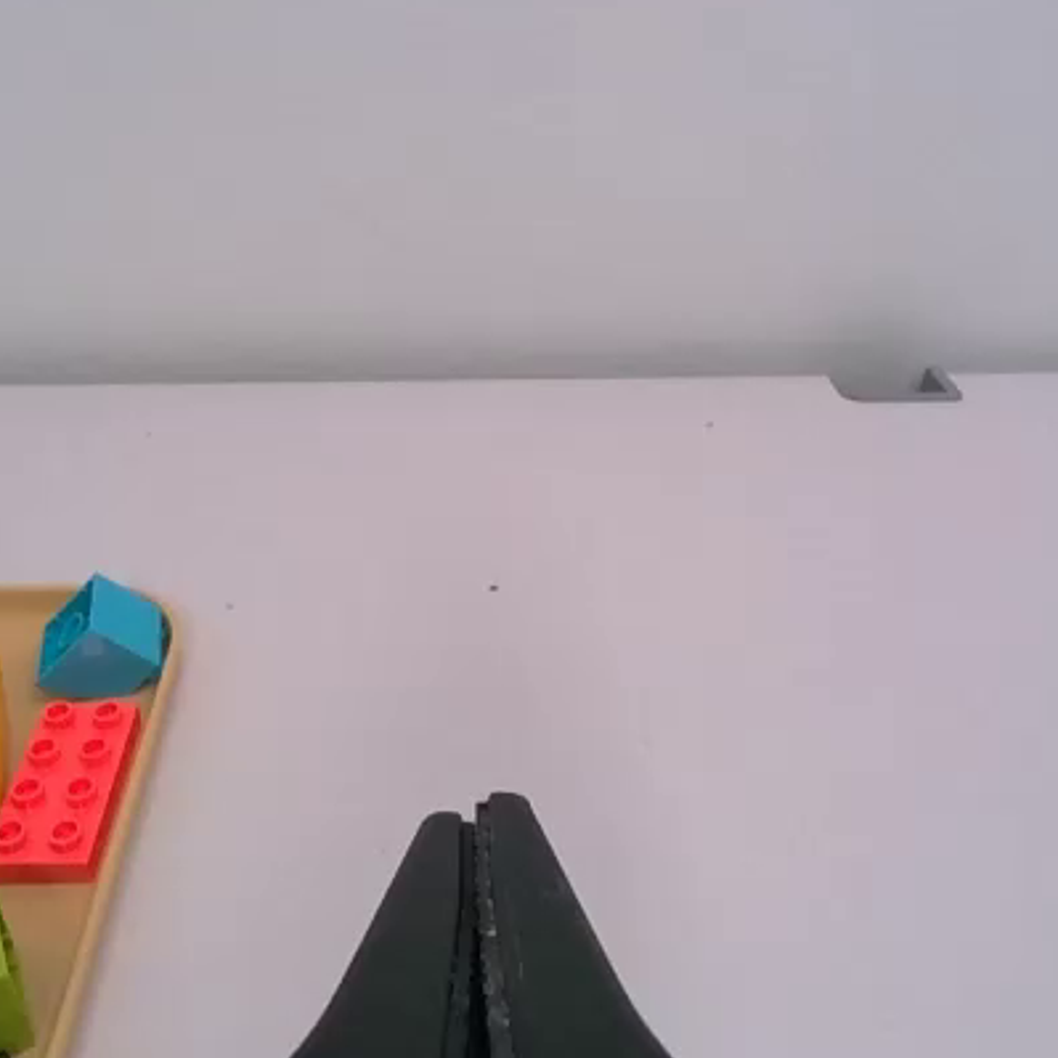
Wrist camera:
width check, the blue block seen at [110, 635] vs 20 mm: is it wider Answer: yes
please estimate depth for the blue block seen at [110, 635]
Report lengths in mm. A rough figure will do. Answer: 350
